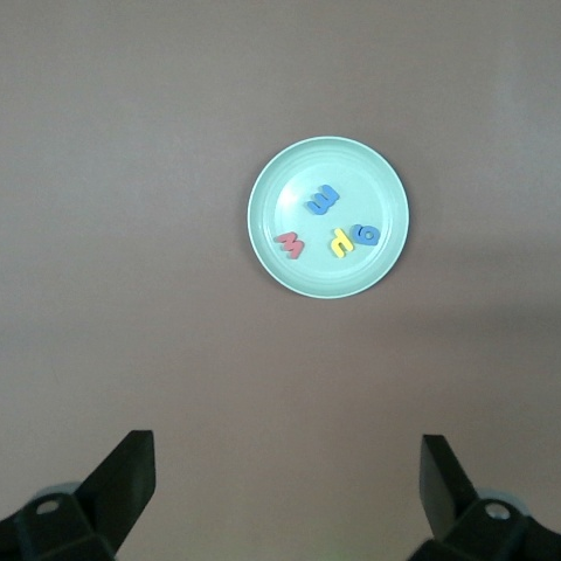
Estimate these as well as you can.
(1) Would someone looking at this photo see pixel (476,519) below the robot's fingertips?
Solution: Yes
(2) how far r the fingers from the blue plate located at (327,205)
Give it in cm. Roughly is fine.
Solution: Roughly 44 cm
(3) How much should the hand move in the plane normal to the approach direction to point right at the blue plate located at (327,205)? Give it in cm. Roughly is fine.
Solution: Right: 2 cm, up: 13 cm
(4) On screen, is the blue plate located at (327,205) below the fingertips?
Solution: No
